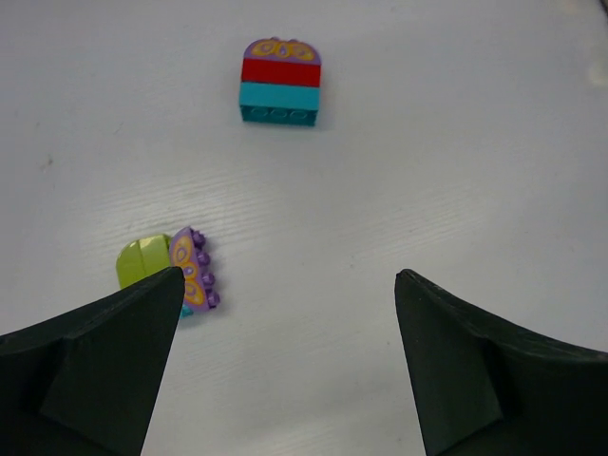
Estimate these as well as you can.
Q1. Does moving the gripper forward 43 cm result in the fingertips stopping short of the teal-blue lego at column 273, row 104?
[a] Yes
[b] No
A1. [b]

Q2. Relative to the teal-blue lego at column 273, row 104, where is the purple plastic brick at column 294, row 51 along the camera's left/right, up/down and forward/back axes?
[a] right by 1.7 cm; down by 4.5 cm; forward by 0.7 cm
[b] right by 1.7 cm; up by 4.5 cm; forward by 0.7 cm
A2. [b]

